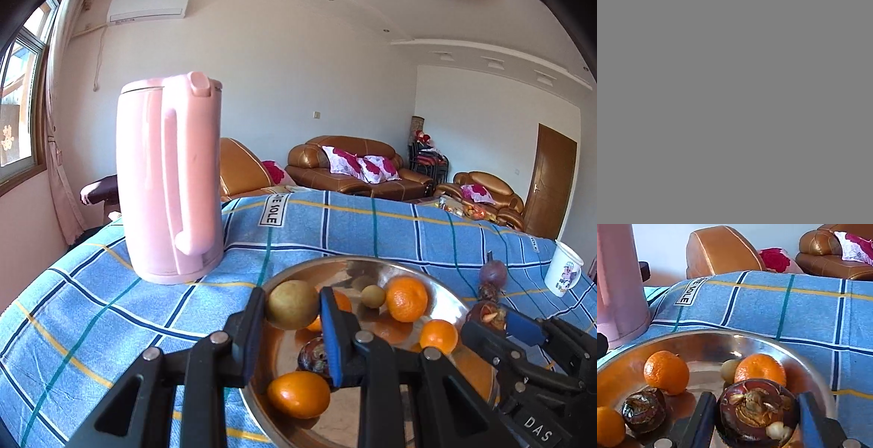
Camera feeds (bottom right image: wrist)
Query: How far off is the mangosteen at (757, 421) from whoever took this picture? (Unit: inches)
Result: 4.0 inches
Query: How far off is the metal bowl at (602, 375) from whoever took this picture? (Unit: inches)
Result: 8.9 inches
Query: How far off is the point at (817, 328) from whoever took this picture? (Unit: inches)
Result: 12.1 inches
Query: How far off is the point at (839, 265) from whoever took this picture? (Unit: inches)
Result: 76.1 inches
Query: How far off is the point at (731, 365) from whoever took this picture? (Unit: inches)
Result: 9.7 inches
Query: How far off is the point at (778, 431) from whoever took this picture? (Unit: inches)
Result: 4.0 inches
